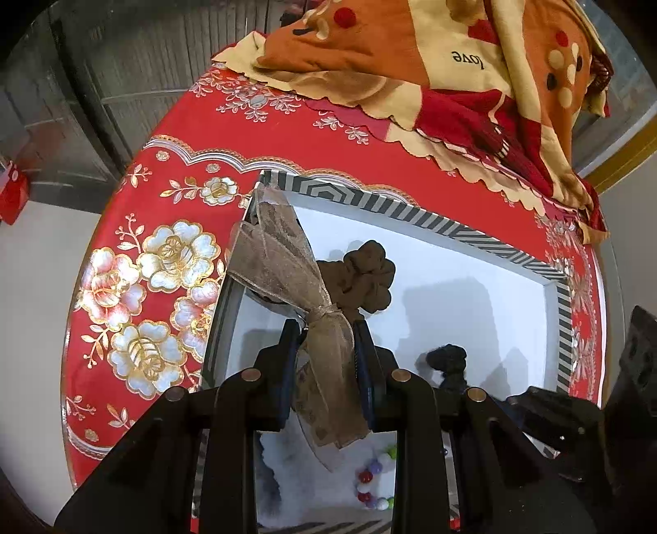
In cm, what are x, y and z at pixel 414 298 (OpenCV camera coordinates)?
(6.7, 2.2, 18.0)

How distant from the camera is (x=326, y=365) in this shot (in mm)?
106

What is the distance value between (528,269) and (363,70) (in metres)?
0.287

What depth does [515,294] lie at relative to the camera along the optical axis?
20.4 cm

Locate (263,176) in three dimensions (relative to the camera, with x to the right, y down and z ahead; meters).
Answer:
(-0.040, -0.059, 0.151)

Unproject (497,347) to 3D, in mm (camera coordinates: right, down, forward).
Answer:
(157, 72, 183)

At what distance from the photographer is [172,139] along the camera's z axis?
7.05 inches

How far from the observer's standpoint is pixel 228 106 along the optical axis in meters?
0.211

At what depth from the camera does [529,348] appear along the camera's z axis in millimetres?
191

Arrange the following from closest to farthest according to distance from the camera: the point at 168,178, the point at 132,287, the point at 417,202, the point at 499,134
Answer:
the point at 132,287
the point at 168,178
the point at 417,202
the point at 499,134

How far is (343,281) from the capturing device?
5.74 inches

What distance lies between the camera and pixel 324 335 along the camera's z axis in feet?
0.348

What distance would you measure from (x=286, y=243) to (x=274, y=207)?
25 millimetres

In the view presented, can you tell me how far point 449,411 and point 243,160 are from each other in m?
0.219

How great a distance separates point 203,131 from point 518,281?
0.350 m

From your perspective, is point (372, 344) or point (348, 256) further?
point (348, 256)

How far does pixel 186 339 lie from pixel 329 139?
0.209 meters

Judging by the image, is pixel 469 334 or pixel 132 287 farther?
pixel 469 334

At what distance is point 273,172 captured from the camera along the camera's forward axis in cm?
15.1

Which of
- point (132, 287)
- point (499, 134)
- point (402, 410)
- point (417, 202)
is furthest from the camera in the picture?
point (499, 134)

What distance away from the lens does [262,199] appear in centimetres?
13.6

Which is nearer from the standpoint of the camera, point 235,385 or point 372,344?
point 235,385

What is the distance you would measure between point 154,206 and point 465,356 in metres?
0.266
